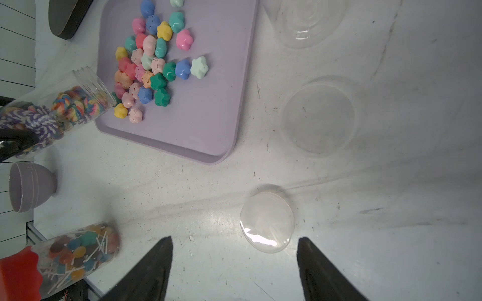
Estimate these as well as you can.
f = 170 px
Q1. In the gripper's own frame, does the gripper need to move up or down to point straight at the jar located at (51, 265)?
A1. down

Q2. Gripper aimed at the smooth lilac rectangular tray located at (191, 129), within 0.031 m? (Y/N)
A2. N

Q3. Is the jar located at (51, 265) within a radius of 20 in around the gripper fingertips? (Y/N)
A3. Y

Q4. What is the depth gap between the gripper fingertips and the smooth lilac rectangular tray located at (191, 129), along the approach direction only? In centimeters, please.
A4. 15.4

